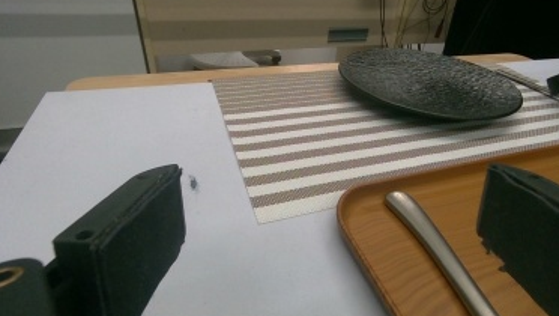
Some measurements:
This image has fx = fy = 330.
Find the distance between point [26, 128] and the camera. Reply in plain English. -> Looks like 29.3cm.
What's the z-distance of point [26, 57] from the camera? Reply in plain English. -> I'd estimate 118.0cm.
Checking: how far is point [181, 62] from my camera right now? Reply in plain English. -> That's 188.9cm.
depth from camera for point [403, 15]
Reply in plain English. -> The depth is 156.0cm.
